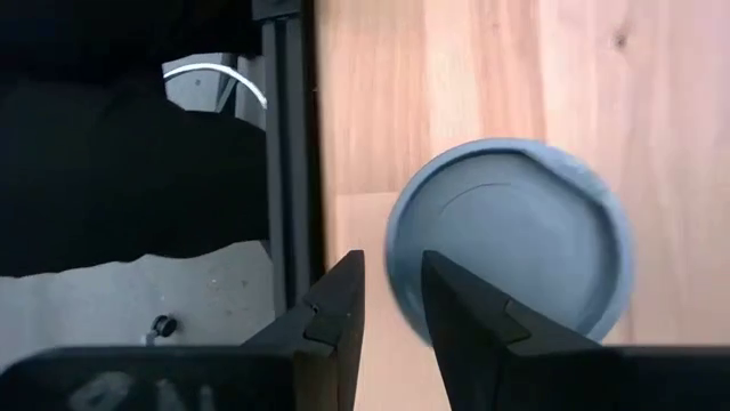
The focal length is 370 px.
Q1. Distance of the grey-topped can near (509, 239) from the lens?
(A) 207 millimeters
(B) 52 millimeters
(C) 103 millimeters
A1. (C) 103 millimeters

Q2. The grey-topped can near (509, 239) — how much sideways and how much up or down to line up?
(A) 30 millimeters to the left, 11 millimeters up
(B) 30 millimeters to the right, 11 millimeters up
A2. (B) 30 millimeters to the right, 11 millimeters up

